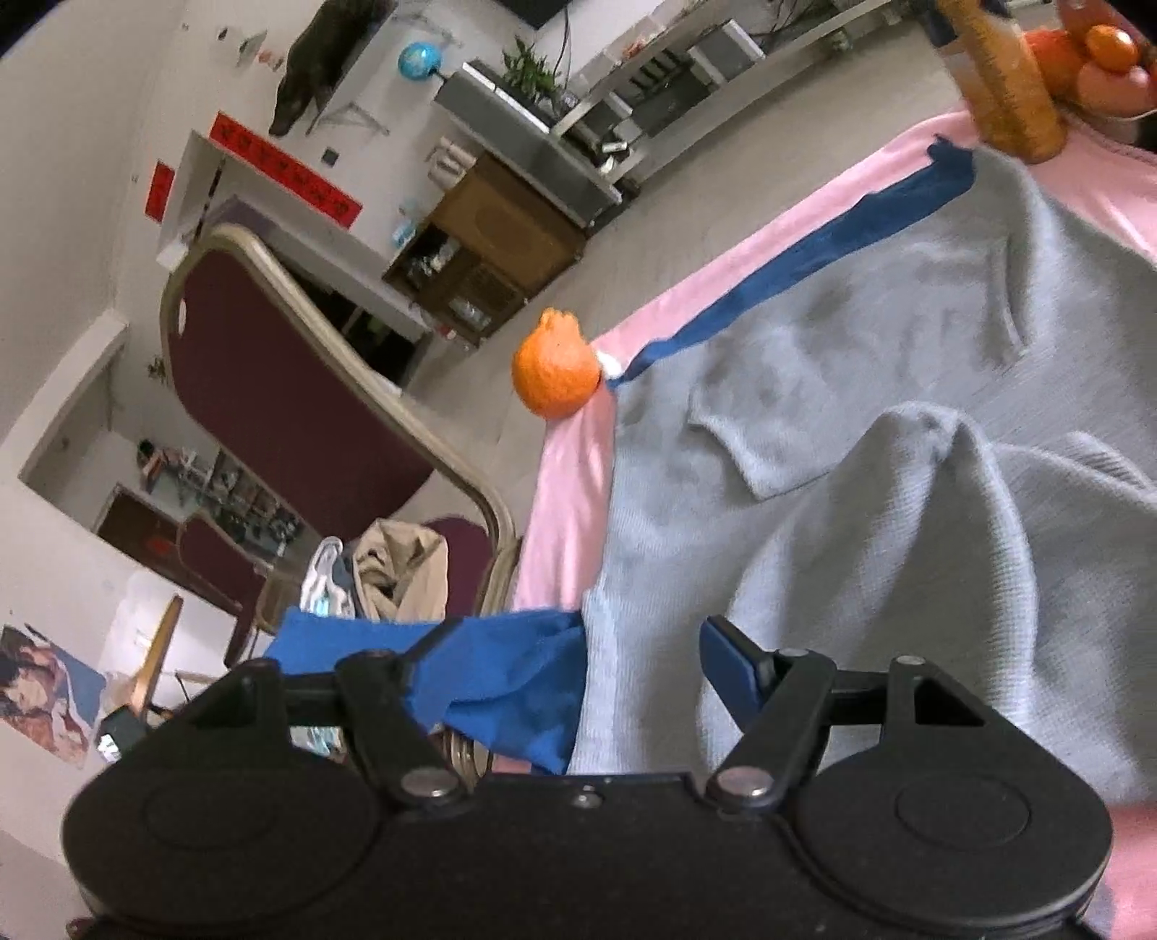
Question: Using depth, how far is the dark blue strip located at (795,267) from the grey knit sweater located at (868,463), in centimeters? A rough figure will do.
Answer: Just about 26 cm.

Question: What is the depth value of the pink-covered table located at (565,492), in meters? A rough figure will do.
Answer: About 0.51 m.

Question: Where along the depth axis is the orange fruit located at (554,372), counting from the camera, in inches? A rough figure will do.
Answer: About 21 in.

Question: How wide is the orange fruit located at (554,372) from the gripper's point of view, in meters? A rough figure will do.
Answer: About 0.09 m, judging by the image.

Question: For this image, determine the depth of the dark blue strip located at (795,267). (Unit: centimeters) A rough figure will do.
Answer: The depth is 41 cm.

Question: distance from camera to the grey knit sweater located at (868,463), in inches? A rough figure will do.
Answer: 9 in.

